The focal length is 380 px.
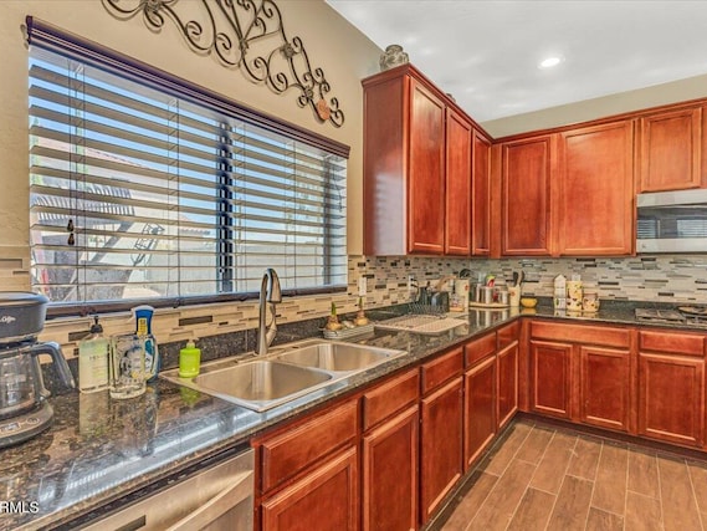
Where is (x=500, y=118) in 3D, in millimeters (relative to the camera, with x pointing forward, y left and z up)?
(3855, -1458, 1460)

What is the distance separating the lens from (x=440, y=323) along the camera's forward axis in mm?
2432

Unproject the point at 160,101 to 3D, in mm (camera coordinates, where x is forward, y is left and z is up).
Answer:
(1459, 738, 628)

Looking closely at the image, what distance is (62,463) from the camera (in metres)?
0.76

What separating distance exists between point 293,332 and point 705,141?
3041mm

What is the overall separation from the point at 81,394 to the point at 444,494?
1640 millimetres

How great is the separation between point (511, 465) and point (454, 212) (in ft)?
5.56

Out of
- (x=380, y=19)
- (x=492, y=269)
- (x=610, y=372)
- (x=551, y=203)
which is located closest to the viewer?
(x=380, y=19)

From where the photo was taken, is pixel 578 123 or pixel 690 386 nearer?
pixel 690 386

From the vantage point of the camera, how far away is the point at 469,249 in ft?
9.91

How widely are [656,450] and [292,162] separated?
3019 mm

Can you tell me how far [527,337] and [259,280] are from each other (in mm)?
2207

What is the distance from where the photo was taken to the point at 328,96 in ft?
7.21

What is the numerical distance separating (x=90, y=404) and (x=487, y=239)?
10.1ft

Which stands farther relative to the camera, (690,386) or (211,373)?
(690,386)

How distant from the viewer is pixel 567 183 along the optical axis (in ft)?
10.4

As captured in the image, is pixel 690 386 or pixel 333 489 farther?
pixel 690 386

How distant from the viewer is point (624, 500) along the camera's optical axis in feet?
6.82

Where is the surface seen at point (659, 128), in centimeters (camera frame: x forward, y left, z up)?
(282, -221, 99)

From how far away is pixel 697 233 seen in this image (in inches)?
103

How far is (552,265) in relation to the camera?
11.6 ft

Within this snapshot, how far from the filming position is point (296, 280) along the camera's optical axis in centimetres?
206

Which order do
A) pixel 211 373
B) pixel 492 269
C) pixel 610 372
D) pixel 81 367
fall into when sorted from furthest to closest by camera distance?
pixel 492 269 → pixel 610 372 → pixel 211 373 → pixel 81 367
